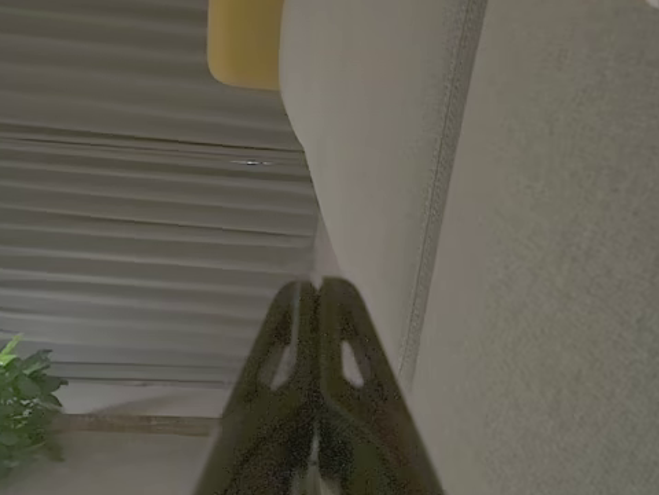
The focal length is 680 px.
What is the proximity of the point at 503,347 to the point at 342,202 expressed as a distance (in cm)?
57.6

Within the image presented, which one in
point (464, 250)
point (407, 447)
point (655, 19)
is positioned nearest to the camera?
point (407, 447)

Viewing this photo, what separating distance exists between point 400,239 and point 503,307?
13.75 inches

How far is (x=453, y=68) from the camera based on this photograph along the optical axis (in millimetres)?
556

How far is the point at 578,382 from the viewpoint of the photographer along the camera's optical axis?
228 mm

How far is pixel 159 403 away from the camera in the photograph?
158.95 inches

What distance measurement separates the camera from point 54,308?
13.014ft

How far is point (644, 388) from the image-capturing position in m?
0.194

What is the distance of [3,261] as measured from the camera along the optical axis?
3.832 m

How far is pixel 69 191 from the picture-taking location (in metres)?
3.717

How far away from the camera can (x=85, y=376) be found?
163.32 inches

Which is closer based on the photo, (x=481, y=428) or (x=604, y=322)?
(x=604, y=322)

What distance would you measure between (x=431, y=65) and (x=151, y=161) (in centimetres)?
331.0

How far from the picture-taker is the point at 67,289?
3935 mm

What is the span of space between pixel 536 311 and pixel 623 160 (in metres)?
0.072

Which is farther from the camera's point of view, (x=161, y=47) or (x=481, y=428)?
(x=161, y=47)

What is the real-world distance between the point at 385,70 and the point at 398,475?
62.2 cm

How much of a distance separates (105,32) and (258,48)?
3.614ft

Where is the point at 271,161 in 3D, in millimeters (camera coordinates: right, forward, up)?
(-325, 3756, 476)

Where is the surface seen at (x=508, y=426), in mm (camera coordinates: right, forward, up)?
(72, 274, -72)

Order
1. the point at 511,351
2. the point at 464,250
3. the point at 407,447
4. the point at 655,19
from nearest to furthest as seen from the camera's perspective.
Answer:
the point at 407,447
the point at 655,19
the point at 511,351
the point at 464,250

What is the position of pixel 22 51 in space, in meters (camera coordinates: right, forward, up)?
(-1.578, 3.427, 1.006)
